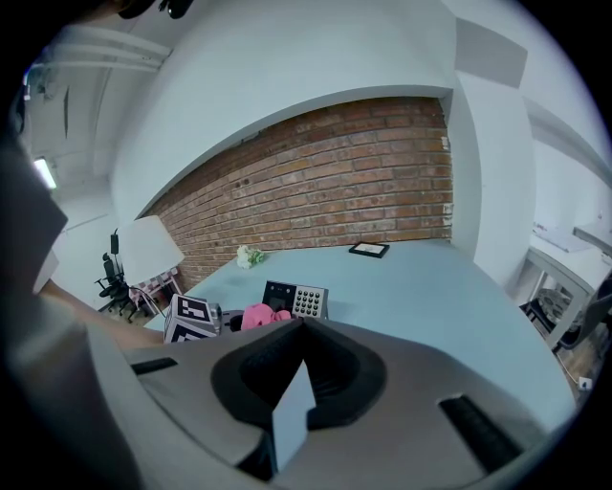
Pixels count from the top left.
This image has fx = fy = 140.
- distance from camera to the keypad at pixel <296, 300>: 28.8 centimetres.
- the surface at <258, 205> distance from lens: 77.9 centimetres.
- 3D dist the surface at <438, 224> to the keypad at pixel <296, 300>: 71.3 centimetres.
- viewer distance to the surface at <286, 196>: 71.5 centimetres.
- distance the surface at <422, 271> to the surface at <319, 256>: 42.0 centimetres.
